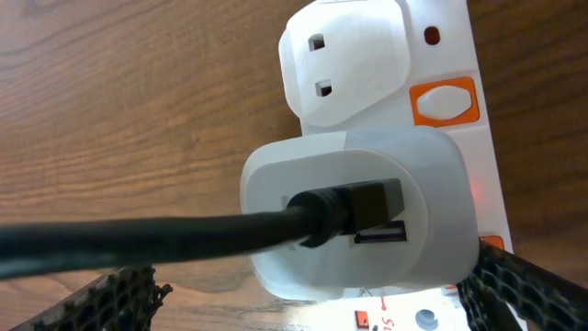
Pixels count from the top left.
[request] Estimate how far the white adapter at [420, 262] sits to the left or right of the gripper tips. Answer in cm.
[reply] 3.2 centimeters to the right
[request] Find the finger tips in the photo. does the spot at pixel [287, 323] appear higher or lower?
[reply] Lower
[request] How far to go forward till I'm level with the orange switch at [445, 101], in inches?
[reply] Roughly 1.1 inches
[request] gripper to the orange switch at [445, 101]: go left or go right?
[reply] Right
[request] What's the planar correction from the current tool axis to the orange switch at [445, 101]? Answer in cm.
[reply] 5.2 centimeters to the right; 4.9 centimeters up
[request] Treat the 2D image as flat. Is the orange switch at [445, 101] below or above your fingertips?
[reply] Above
